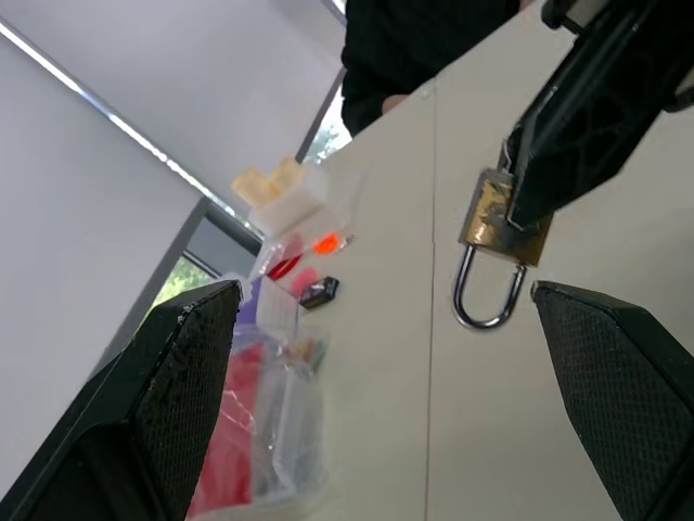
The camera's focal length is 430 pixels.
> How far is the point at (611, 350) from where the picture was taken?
~3 in
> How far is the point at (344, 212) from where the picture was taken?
~24 in
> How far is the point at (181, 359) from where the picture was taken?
~3 in
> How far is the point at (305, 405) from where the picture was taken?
~14 in
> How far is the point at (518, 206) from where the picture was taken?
~4 in
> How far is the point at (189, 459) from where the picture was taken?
~3 in
